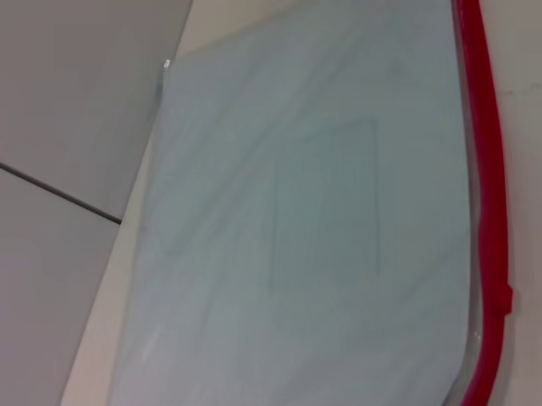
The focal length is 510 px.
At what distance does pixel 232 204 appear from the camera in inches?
12.48

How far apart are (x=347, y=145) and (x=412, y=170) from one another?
4.2cm

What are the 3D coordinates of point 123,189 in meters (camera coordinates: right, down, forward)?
(-0.103, -0.011, 0.374)

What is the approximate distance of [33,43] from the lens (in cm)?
32.0

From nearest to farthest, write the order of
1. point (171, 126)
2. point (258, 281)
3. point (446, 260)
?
point (446, 260)
point (258, 281)
point (171, 126)

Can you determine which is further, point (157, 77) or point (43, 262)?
point (157, 77)

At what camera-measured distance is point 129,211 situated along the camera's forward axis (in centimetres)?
37.4

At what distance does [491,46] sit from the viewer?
0.844 feet

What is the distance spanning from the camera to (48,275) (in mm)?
331

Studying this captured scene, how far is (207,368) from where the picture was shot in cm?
28.0

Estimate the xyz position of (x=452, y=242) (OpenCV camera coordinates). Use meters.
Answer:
(0.083, 0.016, 0.229)

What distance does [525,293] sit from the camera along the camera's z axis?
0.206 metres

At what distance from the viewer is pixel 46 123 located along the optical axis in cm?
32.7

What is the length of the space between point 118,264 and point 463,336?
23.4 cm

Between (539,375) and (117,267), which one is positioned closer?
(539,375)

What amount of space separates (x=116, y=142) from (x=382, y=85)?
192 millimetres

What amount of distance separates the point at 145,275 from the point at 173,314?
41 millimetres

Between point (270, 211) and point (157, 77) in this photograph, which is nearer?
point (270, 211)

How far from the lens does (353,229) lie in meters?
0.260

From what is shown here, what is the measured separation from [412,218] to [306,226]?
0.058 meters

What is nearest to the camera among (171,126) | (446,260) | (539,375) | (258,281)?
(539,375)

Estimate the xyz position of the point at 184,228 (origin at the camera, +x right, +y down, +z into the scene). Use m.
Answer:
(-0.053, 0.015, 0.334)

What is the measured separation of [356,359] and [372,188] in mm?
85
